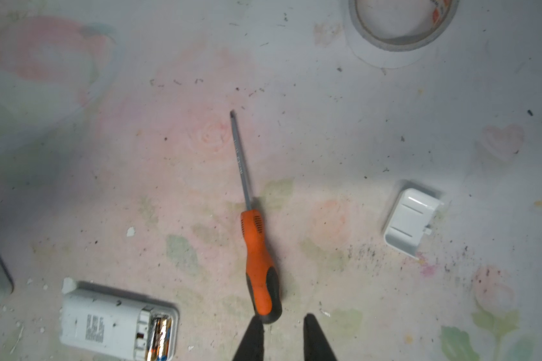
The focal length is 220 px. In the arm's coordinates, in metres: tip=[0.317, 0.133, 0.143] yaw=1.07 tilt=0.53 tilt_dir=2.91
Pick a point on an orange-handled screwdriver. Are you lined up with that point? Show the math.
Orange-handled screwdriver: at (258, 267)
Where the gripper would land: (298, 259)
Offset right in the picture ~ -0.035 m
Offset up in the picture ~ -0.002 m
Picture right, in the arm's axes = (cos(yaw), sin(yaw)) = (cos(1.07), sin(1.07)) = (0.480, 0.877)
Picture up, in the arm's axes = (-sin(yaw), cos(yaw)) = (-0.877, 0.480)
Move = offset right * picture right + offset up * picture up = -0.035 * (0.480, 0.877) + (-0.002) * (-0.877, 0.480) = (-0.015, -0.032) m
Target = tip + move = (0.317, 0.133) + (-0.015, -0.032) = (0.302, 0.101) m
Distance to move = sqrt((-0.015)**2 + (-0.032)**2) = 0.035 m
Lined up (within 0.02 m)? 0.035 >= 0.02, so no
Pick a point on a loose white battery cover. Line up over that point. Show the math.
Loose white battery cover: at (409, 222)
Where the gripper would land: (298, 259)
Offset right in the picture ~ 0.108 m
Offset up in the picture ~ 0.036 m
Picture right, in the arm's axes = (cos(yaw), sin(yaw)) = (cos(1.07), sin(1.07)) = (0.480, 0.877)
Picture up, in the arm's axes = (-sin(yaw), cos(yaw)) = (-0.877, 0.480)
Move = offset right * picture right + offset up * picture up = 0.108 * (0.480, 0.877) + 0.036 * (-0.877, 0.480) = (0.020, 0.112) m
Target = tip + move = (0.317, 0.133) + (0.020, 0.112) = (0.337, 0.245) m
Distance to move = sqrt(0.020**2 + 0.112**2) = 0.114 m
Lined up before the move (within 0.02 m)? 0.114 >= 0.02, so no
